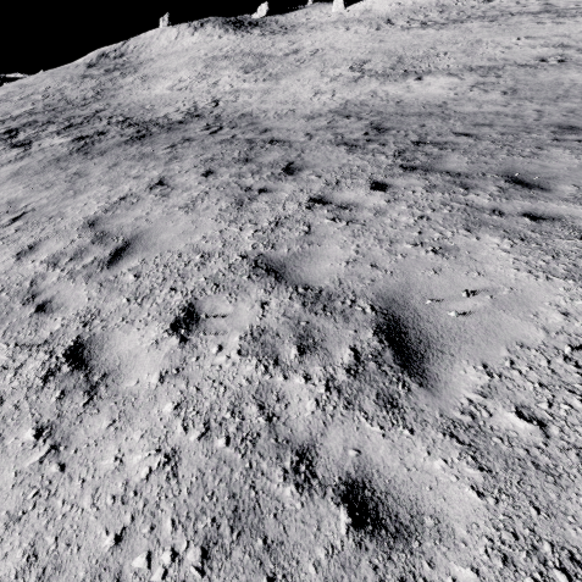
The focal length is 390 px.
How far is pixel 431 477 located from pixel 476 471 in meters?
0.24

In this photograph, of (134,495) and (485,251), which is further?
(485,251)

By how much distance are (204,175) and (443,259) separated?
611 centimetres

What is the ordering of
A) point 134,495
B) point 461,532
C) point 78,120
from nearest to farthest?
point 461,532 → point 134,495 → point 78,120

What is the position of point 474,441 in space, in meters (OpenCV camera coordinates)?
(1.02, 0.85, 2.35)

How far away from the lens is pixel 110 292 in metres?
4.46

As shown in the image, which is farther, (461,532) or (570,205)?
(570,205)

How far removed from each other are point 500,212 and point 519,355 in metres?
2.70

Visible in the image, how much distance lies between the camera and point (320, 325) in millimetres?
3417

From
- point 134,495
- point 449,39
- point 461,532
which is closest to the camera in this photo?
point 461,532

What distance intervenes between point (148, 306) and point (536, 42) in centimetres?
2727

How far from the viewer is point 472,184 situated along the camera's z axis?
19.7 ft

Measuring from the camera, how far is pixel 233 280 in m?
4.28

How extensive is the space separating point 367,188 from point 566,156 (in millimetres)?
3279

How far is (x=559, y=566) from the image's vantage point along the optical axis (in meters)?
1.81

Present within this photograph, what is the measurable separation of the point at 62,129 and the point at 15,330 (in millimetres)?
21190

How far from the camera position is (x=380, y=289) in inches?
148

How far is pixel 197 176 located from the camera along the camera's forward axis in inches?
336

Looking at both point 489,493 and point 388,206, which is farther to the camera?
point 388,206

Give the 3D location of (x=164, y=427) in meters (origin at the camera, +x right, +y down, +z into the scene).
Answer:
(-0.88, 0.94, 2.65)

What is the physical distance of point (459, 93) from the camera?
15106mm

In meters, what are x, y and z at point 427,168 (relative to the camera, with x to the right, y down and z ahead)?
(2.33, -2.13, 6.98)

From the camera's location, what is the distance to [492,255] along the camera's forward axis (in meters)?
4.07
